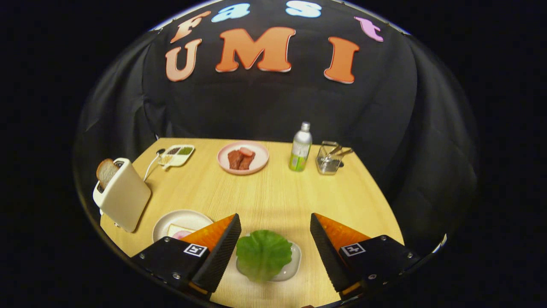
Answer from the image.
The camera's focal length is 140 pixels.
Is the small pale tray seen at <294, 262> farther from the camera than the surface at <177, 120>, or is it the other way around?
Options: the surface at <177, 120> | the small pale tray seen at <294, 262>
the surface at <177, 120>
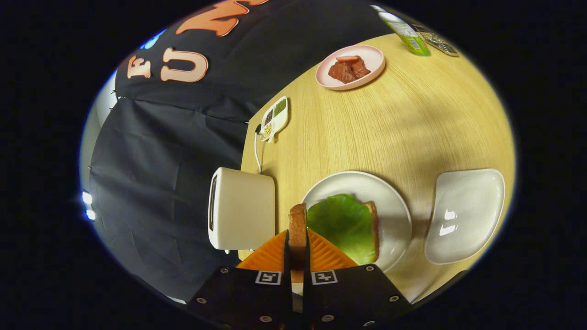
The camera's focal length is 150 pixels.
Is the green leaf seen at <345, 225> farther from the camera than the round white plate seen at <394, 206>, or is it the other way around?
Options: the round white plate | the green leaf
the green leaf
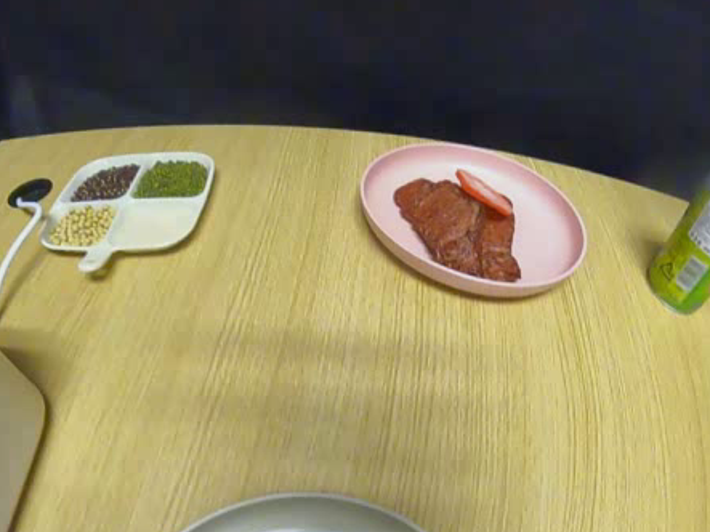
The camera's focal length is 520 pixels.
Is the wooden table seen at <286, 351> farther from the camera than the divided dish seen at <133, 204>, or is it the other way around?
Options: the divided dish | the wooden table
the divided dish
